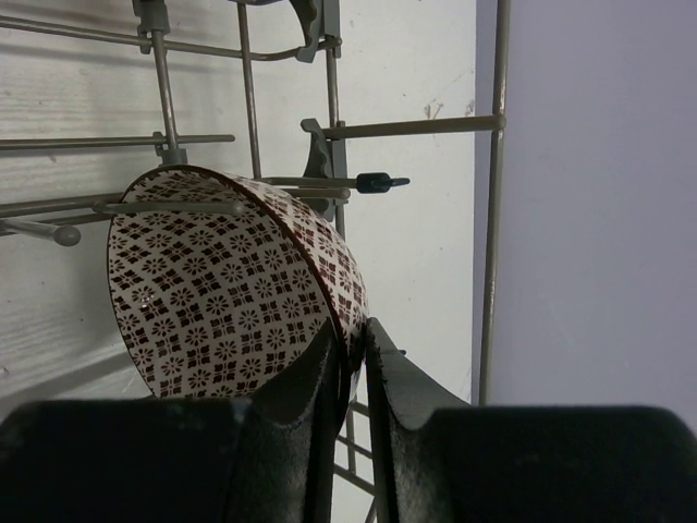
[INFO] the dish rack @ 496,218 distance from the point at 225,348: 126 mm
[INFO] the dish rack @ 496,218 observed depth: 167 mm
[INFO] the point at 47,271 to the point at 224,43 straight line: 151 mm
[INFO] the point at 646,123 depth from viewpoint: 426 mm
